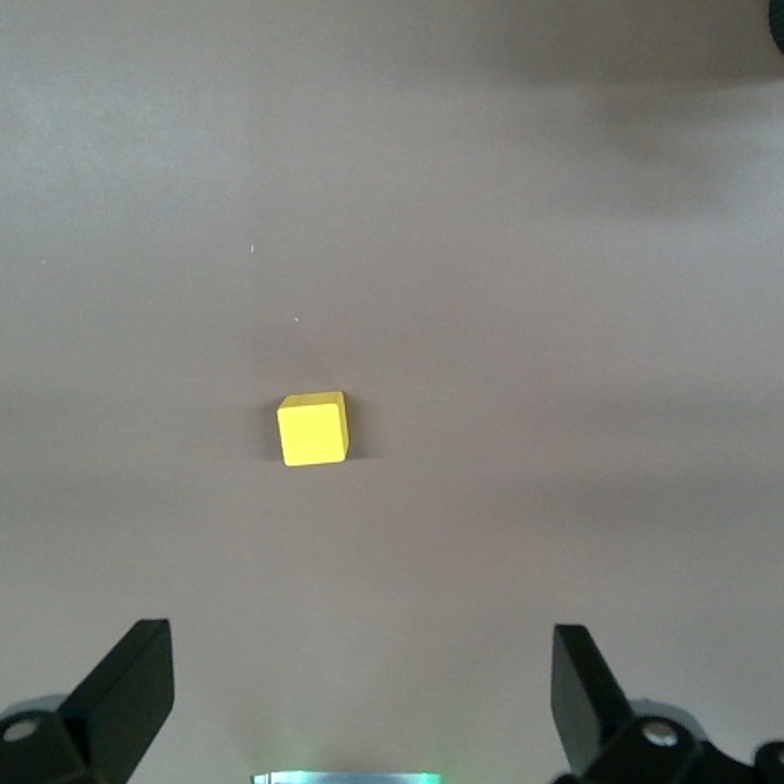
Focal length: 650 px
(1) Is the gripper's aim off the small bright yellow cube by no more than 2 inches? Yes or no?
Solution: No
(2) Looking down the gripper's axis, how far ahead of the tips is the small bright yellow cube?
Solution: About 14.1 inches
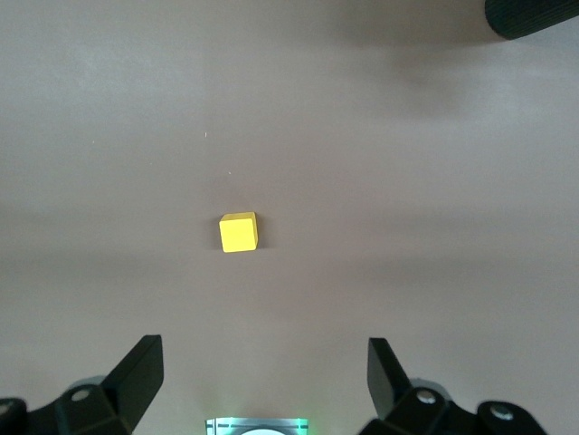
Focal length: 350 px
(3) Looking down the gripper's axis, how far ahead of the tips is the small bright yellow cube?
Solution: About 14.1 inches
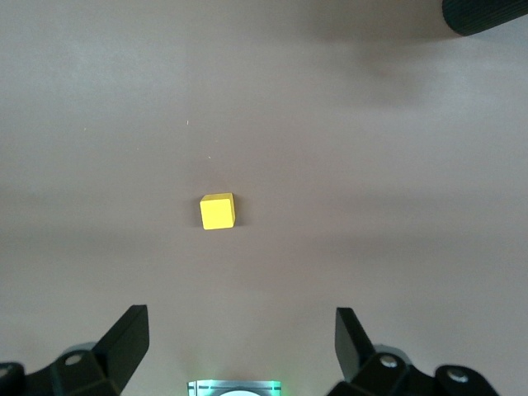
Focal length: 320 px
(4) Looking down the gripper's axis, how far ahead of the tips is the small bright yellow cube?
Solution: About 14.1 inches
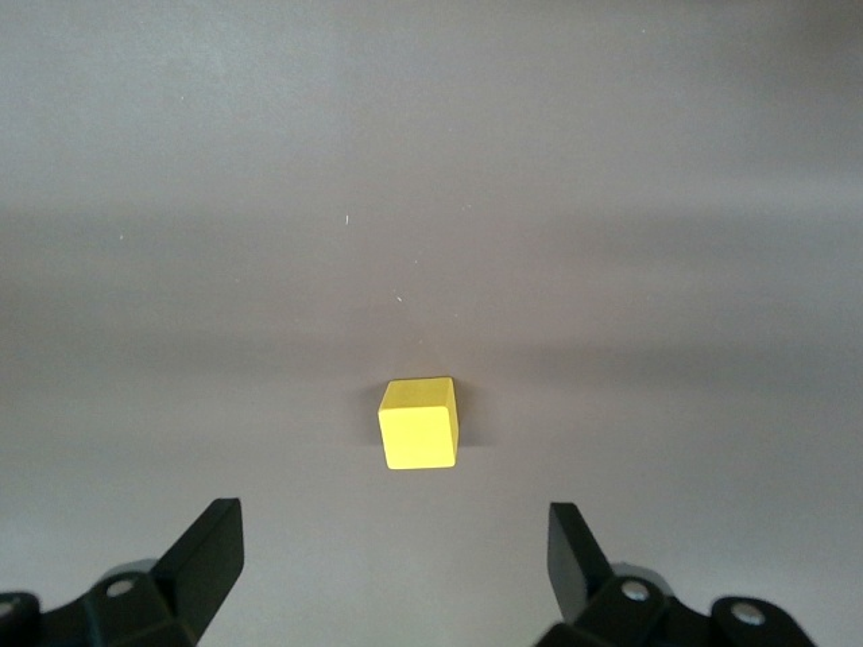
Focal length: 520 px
(5) Looking down the gripper's axis, how far ahead of the tips is the small bright yellow cube?
Solution: About 7.6 inches
